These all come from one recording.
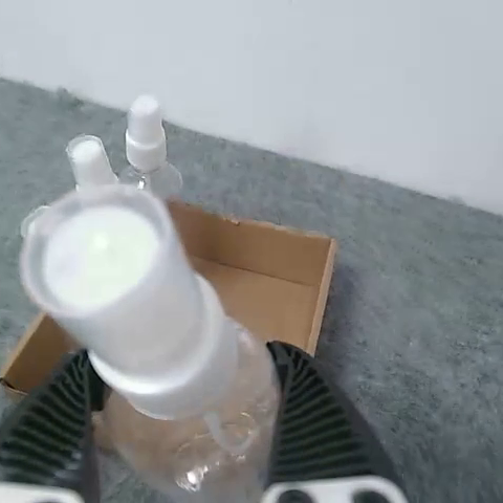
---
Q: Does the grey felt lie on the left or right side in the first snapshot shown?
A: right
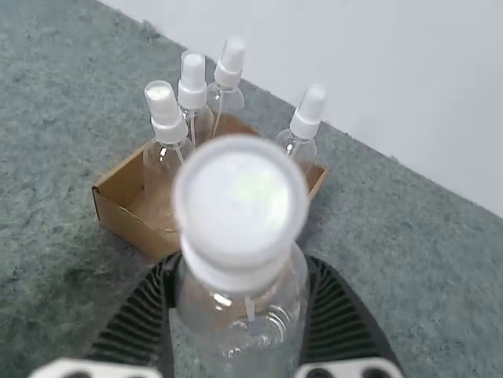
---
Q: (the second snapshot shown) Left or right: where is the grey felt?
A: right
